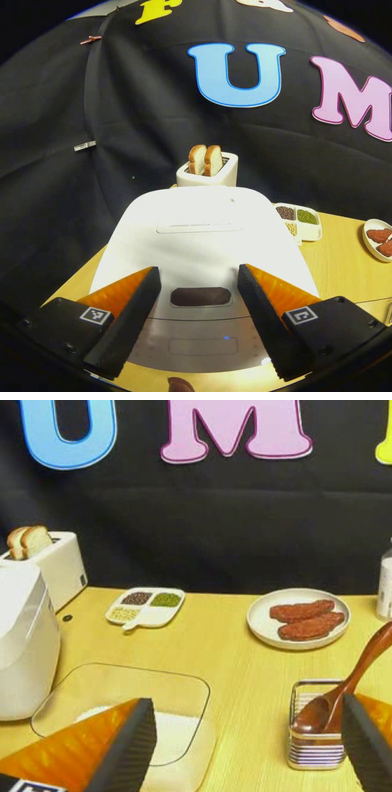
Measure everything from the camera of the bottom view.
Q: distance camera the point at (220, 605)
A: The camera is 831 millimetres from the point at (220, 605).
Q: What's the depth to the point at (248, 629)?
A: Close to 735 millimetres.
Q: Pick the farther one: the point at (368, 631) or the wooden spoon at (353, 676).
A: The point at (368, 631) is further away.
Q: What's the depth to the point at (368, 632)?
A: Roughly 654 millimetres.
Q: Is the point at (227, 731) in front of the point at (371, 420), as seen from the camera? True or false?
A: True
Q: What's the depth of the point at (13, 608) in this frame?
A: About 531 millimetres.
Q: I'm wondering how far the point at (227, 731) is from the wooden spoon at (353, 676).
A: Around 203 millimetres, point to point.
Q: Not the pixel distance, the real one: how far is the point at (248, 629) from the point at (371, 420)?
A: Just about 591 millimetres.
